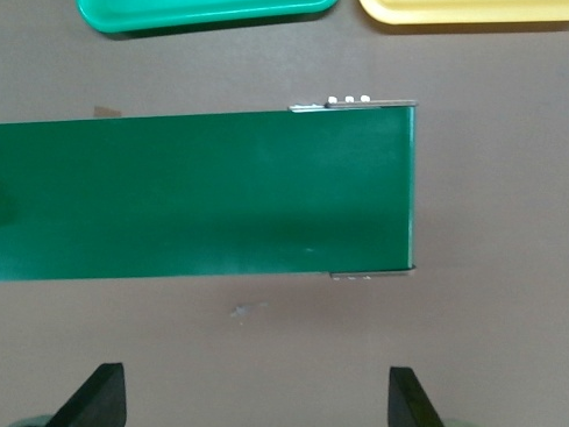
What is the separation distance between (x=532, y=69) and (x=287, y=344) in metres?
0.387

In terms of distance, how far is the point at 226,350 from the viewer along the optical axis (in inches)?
20.29

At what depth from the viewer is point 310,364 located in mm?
516

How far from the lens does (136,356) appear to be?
20.51 inches

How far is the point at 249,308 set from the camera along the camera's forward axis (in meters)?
0.504

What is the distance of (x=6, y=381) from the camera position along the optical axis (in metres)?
0.533

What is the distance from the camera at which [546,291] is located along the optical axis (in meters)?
0.488

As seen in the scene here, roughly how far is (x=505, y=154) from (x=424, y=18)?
0.531ft

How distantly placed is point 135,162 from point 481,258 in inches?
14.46

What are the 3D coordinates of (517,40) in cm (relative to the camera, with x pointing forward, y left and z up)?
(43.8, -22.9, 17.1)

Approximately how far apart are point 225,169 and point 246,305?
0.174 m

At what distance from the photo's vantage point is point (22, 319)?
516mm

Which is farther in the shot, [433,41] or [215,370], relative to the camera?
[215,370]

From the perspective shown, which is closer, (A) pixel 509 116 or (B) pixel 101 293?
(A) pixel 509 116

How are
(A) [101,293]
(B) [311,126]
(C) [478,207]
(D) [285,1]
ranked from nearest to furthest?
(B) [311,126], (D) [285,1], (C) [478,207], (A) [101,293]

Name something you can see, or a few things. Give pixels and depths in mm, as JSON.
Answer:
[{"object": "belt", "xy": [159, 194], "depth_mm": 408}]

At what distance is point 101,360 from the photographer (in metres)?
0.524

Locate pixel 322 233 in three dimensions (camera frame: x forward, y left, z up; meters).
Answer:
(0.411, -0.035, -0.018)
